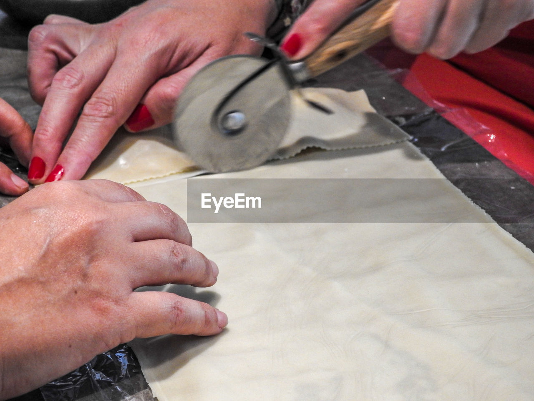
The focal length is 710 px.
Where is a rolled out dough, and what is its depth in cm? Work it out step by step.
Location: (298, 136)
Edges: (90, 168), (394, 125)
Size in the image = √((394 - 90)² + (168 - 125)²) = 307 px
Physical size ≈ 17.0 cm
Distance from the camera = focal length · physical size / size in the image = 710 · 17.0 / 307 = 39.3 cm
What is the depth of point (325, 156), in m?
0.39
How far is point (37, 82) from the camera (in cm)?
39.2
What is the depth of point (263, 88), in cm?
34.2
